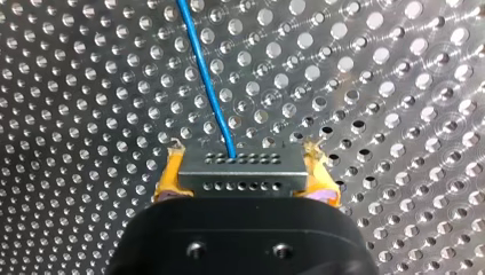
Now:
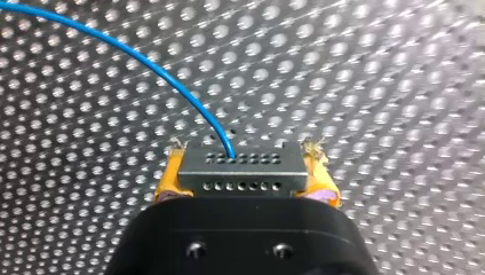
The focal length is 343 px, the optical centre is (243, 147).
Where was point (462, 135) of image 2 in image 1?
out of view
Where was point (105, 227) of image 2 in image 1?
hidden
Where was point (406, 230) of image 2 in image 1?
out of view
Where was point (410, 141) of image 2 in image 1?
out of view
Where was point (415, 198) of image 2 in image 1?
out of view
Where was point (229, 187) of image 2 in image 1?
moved
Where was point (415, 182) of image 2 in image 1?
out of view
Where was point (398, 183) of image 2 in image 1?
out of view
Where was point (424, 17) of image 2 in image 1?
out of view
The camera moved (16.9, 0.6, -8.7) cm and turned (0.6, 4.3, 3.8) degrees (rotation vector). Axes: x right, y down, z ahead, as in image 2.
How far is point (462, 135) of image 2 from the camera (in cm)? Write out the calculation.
Same point in image 1: out of view, so can't triangulate
Estimated depth ~ 26.7 cm
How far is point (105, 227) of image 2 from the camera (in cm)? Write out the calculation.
Same point in image 1: hidden, so can't triangulate
Estimated depth ~ 35.8 cm
